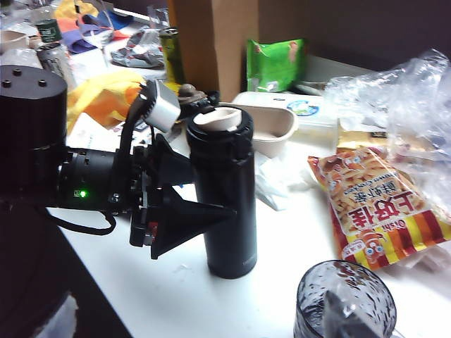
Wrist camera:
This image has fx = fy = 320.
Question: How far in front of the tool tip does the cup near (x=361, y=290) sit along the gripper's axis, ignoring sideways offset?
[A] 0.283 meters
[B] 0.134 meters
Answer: B

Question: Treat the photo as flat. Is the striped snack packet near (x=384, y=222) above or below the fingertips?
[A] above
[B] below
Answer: A

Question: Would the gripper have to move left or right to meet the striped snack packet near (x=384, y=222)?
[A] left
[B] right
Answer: B

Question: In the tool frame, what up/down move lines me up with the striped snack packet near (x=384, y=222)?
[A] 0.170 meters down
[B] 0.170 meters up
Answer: A

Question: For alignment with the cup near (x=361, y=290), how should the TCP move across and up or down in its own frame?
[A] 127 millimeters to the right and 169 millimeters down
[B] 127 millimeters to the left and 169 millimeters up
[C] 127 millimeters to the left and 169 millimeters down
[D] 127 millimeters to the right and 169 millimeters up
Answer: A

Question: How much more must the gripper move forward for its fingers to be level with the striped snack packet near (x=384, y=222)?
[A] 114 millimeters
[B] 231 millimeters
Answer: B

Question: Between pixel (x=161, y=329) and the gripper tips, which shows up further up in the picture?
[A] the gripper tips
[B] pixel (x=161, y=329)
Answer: A

